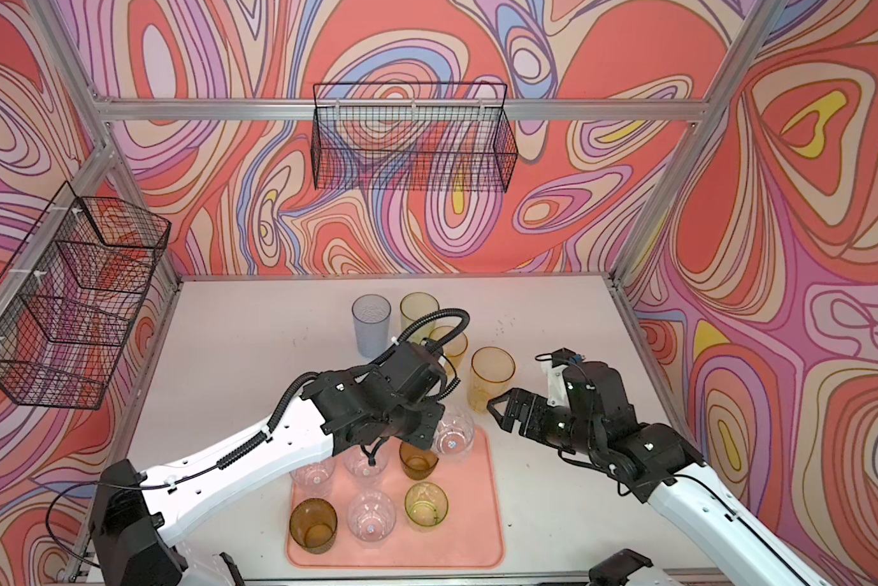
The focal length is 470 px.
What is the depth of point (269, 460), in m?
0.46
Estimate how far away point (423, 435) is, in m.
0.64
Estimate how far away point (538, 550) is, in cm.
81.8
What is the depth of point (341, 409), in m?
0.50
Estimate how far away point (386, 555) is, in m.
0.81
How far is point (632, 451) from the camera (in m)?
0.53
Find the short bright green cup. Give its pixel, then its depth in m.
(426, 505), 0.850 m
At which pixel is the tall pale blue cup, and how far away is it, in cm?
(371, 312), 104.4 cm
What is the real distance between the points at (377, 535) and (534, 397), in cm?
37.6
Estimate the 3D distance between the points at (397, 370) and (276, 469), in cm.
17.4
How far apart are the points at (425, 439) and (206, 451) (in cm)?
30.0
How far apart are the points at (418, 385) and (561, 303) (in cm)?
77.9
